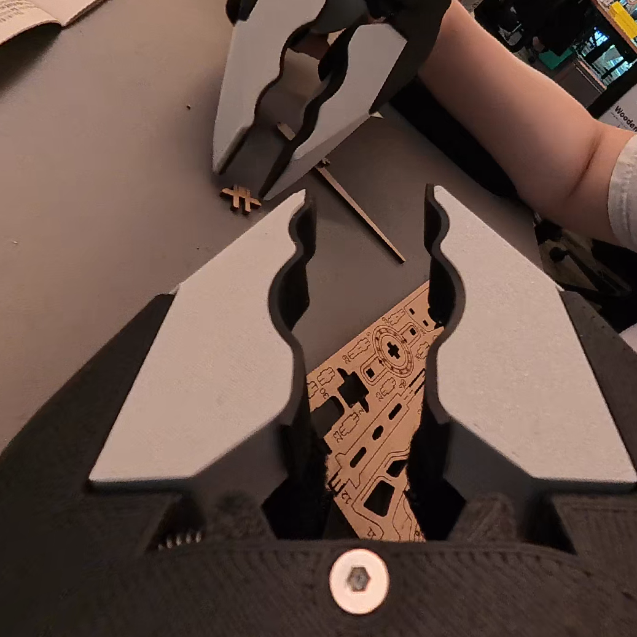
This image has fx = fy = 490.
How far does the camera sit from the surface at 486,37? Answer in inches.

~13.2 in

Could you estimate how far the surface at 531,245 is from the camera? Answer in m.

~0.402 m

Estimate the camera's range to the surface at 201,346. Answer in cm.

~8.7 cm

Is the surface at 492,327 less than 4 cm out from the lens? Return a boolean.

false

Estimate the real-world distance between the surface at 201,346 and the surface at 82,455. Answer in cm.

~2.2 cm

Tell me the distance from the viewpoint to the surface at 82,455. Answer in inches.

~2.9 in

